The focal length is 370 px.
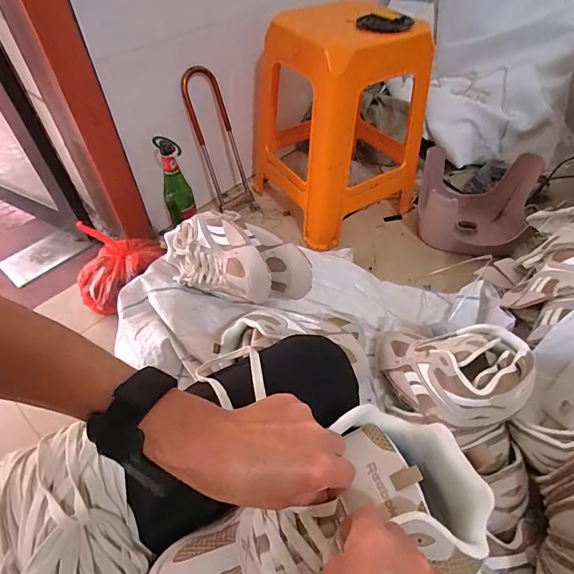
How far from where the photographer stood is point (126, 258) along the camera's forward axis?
810 millimetres

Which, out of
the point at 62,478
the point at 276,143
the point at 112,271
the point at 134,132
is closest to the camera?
the point at 62,478

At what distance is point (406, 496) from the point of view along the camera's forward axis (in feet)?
0.921

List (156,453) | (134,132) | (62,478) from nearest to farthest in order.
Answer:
(156,453) → (62,478) → (134,132)

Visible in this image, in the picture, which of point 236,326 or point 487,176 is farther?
point 487,176

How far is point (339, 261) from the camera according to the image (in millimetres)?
832

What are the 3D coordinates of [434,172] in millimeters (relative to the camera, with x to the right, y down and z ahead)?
(411, -319, 1046)

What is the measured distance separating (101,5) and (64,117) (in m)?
0.306

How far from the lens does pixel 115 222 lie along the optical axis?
1032 millimetres

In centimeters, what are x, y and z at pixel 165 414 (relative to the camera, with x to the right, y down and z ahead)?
(-7.4, 7.7, 22.6)

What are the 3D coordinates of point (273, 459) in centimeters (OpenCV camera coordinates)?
(-0.8, 10.3, 22.5)

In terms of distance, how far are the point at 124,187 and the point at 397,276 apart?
0.752 metres

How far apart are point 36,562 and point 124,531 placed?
5.6 cm

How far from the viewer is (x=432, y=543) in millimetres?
254

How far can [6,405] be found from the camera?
2.404 ft

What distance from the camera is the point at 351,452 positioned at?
29.6 centimetres

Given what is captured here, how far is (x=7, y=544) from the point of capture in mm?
273

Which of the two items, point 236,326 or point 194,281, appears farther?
point 194,281

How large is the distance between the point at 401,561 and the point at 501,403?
1.274ft

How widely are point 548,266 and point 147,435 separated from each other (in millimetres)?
703

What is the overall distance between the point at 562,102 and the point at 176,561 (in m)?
1.449

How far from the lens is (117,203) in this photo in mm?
1010

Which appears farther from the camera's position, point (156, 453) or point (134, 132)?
point (134, 132)
